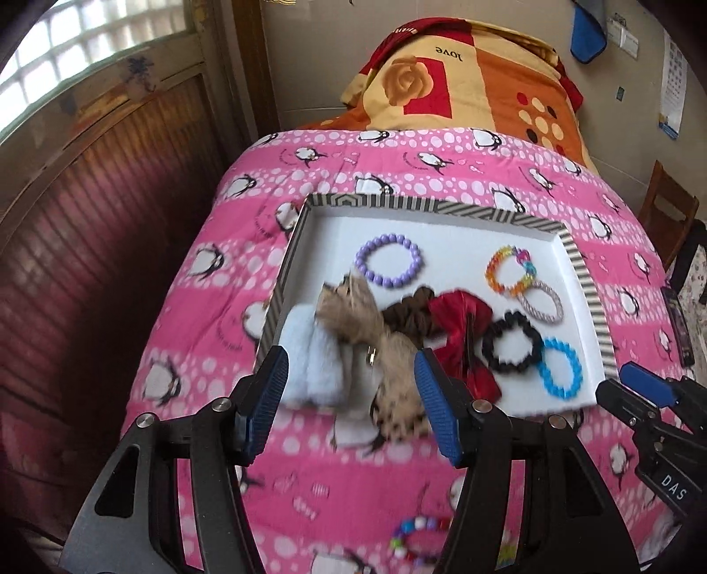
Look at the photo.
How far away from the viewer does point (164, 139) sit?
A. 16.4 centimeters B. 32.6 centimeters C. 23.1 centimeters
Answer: B. 32.6 centimeters
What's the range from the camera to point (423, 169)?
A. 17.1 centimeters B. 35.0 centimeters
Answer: B. 35.0 centimeters
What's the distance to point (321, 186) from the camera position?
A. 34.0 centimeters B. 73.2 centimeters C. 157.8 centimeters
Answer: A. 34.0 centimeters
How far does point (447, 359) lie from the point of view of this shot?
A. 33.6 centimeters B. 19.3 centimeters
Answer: B. 19.3 centimeters
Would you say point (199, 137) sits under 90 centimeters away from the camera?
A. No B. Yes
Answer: B. Yes
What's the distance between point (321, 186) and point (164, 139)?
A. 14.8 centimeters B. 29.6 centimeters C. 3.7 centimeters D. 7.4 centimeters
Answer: B. 29.6 centimeters
